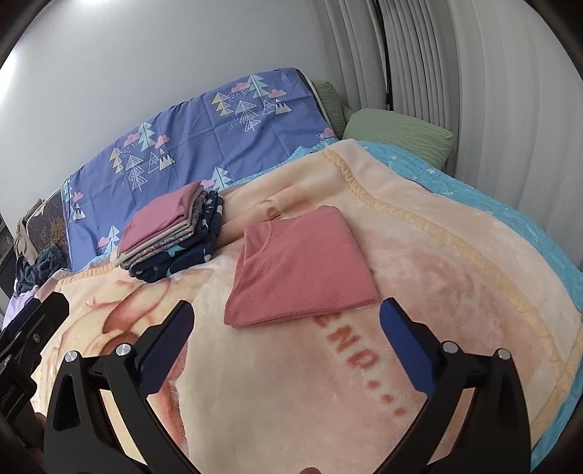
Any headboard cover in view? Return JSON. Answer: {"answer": true}
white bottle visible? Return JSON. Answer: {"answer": false}
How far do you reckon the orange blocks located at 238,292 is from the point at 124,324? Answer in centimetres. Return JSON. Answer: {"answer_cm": null}
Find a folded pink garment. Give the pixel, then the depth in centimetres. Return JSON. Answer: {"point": [299, 270], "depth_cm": 31.6}
